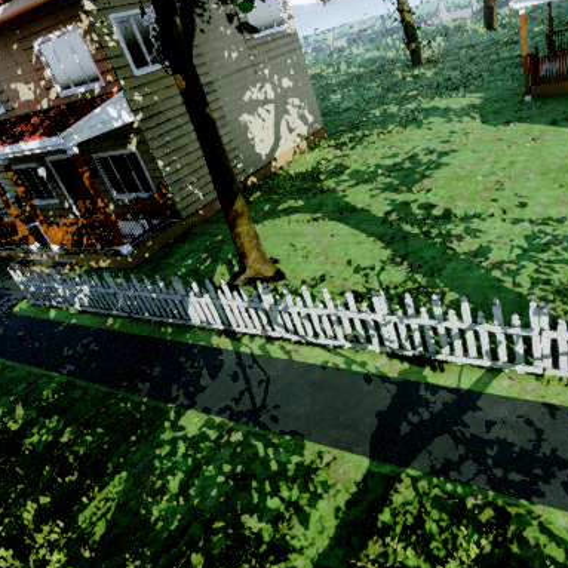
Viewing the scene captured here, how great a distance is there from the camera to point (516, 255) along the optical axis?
750 cm

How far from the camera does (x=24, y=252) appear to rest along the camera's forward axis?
51.0ft

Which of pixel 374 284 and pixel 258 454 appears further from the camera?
pixel 374 284

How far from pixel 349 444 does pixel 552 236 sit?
509 centimetres

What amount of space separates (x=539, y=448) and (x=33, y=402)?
8.08m

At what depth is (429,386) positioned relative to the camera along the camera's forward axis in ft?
19.5

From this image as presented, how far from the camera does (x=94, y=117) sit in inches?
455

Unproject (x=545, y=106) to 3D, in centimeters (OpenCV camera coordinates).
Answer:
(826, -563, 1372)

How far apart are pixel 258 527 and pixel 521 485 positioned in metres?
2.76

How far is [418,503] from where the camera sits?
4748 millimetres

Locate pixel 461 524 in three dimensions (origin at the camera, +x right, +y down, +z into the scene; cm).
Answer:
(171, 228, 441)

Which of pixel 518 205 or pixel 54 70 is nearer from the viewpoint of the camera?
pixel 518 205

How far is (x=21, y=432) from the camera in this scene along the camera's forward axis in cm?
833

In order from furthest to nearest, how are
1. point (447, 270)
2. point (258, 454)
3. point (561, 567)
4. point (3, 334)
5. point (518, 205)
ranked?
point (3, 334) > point (518, 205) > point (447, 270) > point (258, 454) > point (561, 567)

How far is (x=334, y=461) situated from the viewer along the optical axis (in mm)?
5552

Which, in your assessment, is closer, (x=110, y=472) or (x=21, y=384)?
(x=110, y=472)

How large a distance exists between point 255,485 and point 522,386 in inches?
133

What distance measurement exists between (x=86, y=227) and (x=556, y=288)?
11.3 metres

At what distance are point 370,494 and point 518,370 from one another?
92.0 inches

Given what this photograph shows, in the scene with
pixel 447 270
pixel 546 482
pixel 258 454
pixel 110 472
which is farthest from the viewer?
pixel 447 270

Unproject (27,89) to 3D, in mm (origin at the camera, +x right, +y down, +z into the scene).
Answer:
(-6989, -5451, 14173)

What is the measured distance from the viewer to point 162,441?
693 cm

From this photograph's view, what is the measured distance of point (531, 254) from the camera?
291 inches
